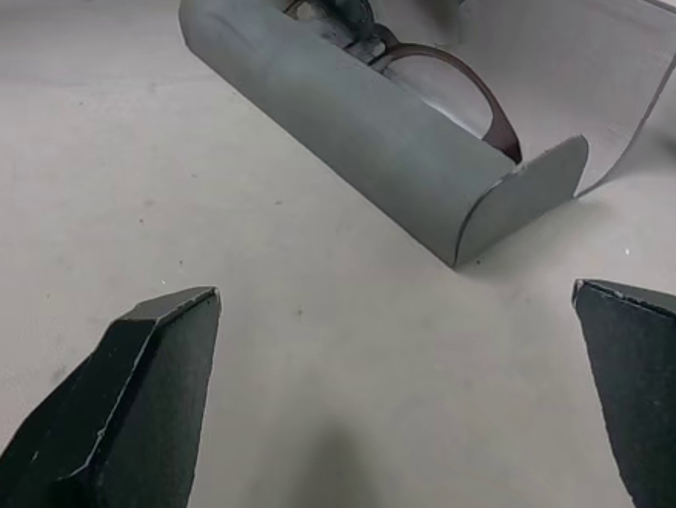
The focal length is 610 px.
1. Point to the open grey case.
(x=367, y=128)
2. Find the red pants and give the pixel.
not in view
